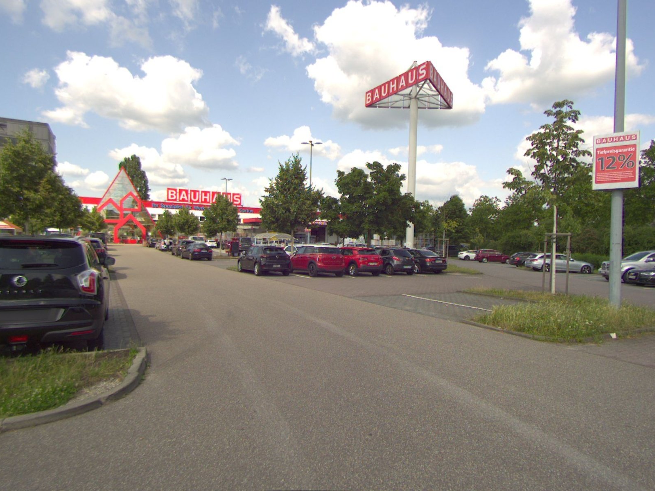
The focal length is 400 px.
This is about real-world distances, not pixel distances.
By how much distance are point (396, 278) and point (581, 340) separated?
39.0 feet

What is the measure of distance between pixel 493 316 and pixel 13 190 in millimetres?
19354

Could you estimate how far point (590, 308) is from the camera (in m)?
8.43

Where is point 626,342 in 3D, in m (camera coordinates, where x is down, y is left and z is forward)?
(1.54, -4.94, 6.90)

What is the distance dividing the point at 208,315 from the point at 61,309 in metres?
3.21

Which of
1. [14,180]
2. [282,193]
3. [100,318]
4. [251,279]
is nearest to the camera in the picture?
[100,318]

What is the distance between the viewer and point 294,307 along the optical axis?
9078 mm

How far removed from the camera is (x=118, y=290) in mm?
11505

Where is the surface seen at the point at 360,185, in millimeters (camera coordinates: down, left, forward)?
(-3678, -2071, 25939)

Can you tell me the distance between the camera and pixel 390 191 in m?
25.4

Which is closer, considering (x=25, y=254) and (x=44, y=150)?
(x=25, y=254)

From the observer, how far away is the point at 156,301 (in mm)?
9706

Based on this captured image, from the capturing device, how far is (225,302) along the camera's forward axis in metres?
9.42

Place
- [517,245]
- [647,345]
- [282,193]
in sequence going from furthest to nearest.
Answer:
[517,245], [282,193], [647,345]

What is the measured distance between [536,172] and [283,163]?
14.2 meters

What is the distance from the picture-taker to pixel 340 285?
14.6 metres

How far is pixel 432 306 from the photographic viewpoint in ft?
33.6

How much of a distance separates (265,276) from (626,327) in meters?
12.5

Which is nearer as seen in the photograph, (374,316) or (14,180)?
(374,316)

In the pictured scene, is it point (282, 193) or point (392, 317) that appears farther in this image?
point (282, 193)

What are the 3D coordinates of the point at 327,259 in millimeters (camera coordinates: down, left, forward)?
(660, -6, 19583)

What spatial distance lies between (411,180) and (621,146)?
40409 millimetres

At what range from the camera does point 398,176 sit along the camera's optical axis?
27274 mm
